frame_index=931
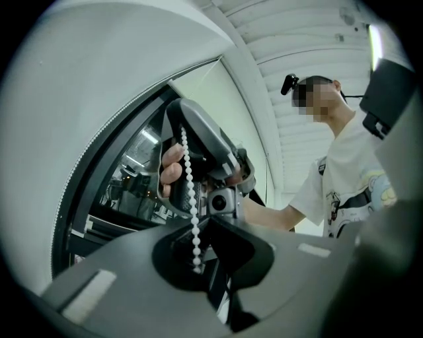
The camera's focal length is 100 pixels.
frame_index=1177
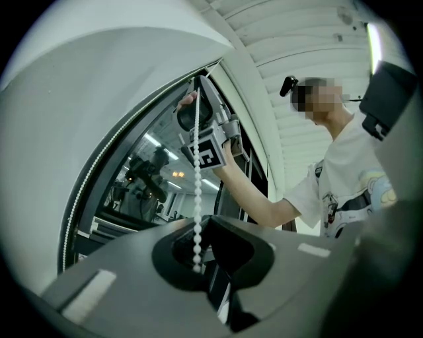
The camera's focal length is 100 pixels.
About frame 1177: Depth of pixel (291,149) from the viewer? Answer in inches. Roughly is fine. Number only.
67
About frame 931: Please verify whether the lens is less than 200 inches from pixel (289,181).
Yes
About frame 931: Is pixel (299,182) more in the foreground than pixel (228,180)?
No
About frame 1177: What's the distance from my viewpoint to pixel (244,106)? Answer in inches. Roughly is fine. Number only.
40
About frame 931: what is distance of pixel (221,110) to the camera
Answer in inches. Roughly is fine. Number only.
21
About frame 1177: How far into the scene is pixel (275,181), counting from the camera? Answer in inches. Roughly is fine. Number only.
93
